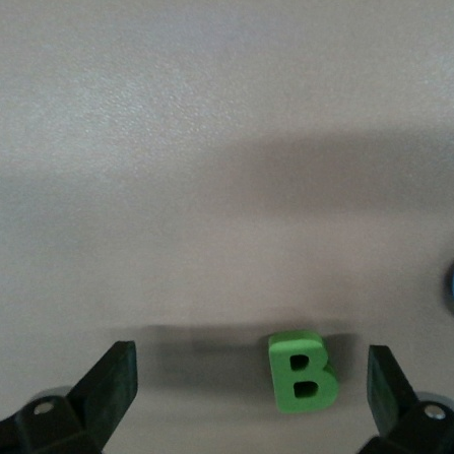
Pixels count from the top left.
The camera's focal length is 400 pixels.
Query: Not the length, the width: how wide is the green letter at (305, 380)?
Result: 2.4 cm
